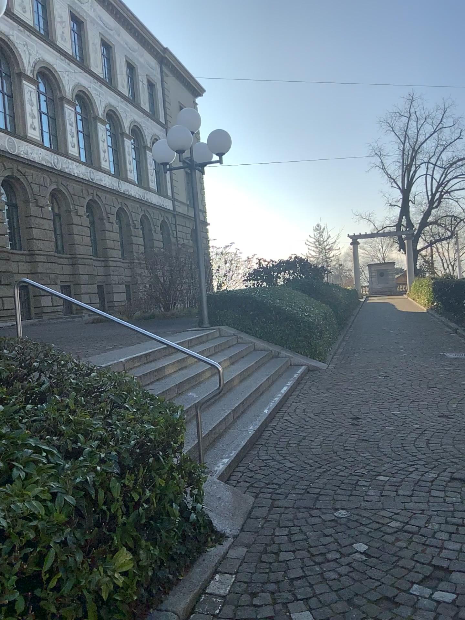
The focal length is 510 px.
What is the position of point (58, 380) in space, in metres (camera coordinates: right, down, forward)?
(-1.01, 0.45, 3.00)

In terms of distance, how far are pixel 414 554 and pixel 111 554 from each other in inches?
67.0

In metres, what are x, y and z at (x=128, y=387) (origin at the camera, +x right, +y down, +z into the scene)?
(-0.67, 0.54, 3.32)

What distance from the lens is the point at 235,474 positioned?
4.29 m

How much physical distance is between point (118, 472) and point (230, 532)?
113cm

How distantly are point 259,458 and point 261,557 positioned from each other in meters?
1.63

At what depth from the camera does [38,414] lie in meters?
2.54

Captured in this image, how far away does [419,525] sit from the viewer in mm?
3225

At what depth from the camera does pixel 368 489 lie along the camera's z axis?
3842 mm

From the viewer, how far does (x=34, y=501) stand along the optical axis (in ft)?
6.58

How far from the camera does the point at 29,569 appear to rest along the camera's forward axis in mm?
1833

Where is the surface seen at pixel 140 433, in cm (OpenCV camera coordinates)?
(-49, 70, 278)

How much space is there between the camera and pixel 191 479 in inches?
125

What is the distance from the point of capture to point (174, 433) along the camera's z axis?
3.13m

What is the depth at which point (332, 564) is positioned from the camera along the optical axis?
288 cm
